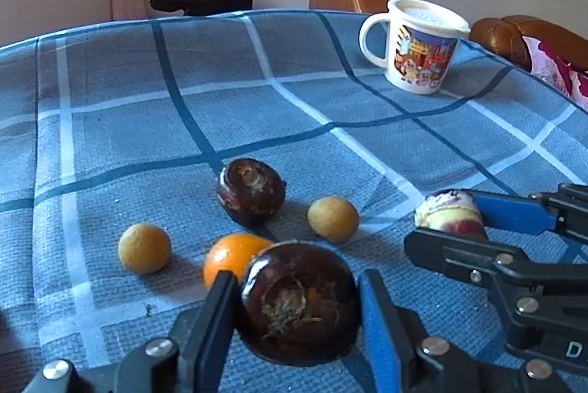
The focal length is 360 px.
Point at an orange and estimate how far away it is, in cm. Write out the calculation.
Location: (233, 256)
Opposite edges: (205, 286), (253, 234)
Size in pixels = √((253 − 205)² + (286 − 234)²) = 71 px
Real size ≈ 3.1 cm
Distance from the camera = focal length × real size ÷ size in pixels = 360 × 3.1 ÷ 71 = 15.7 cm
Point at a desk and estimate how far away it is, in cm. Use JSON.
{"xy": [104, 116], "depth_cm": 26.8}
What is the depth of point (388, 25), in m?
0.389
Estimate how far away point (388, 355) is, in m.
0.077
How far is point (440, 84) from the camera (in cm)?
40.3
